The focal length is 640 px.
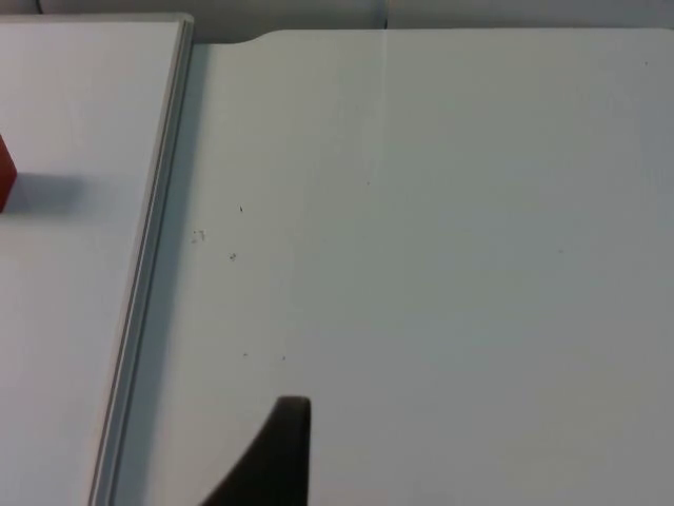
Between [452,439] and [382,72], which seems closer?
[452,439]

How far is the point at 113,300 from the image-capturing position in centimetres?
46.1

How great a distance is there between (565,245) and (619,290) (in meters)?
0.054

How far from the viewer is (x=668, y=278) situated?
0.484 metres

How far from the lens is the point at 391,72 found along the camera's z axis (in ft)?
2.168

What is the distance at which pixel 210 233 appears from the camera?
1.686ft

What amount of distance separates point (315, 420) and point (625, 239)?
28.7cm

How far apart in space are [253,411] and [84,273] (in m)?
0.171

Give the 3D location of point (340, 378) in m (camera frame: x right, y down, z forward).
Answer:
(0.003, 0.072, 0.429)

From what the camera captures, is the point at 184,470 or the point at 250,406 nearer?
the point at 184,470

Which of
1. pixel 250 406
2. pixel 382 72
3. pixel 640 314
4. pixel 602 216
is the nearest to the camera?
pixel 250 406

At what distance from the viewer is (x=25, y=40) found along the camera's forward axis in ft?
2.219

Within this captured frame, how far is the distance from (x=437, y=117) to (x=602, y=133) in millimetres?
151

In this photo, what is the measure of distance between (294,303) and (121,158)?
21.7 cm

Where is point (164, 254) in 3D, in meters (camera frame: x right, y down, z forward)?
(-0.133, -0.013, 0.500)

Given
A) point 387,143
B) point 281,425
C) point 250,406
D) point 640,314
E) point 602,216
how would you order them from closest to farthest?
1. point 281,425
2. point 250,406
3. point 640,314
4. point 602,216
5. point 387,143

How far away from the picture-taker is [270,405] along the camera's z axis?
0.416 m

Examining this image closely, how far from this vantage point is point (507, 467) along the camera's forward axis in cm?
39.0

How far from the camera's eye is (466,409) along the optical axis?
0.415 metres

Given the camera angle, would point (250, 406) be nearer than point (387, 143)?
Yes

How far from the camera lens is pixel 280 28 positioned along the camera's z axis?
74.9 centimetres

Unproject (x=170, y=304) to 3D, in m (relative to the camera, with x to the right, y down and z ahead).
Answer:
(-0.121, 0.024, 0.468)

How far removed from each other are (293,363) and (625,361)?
225mm
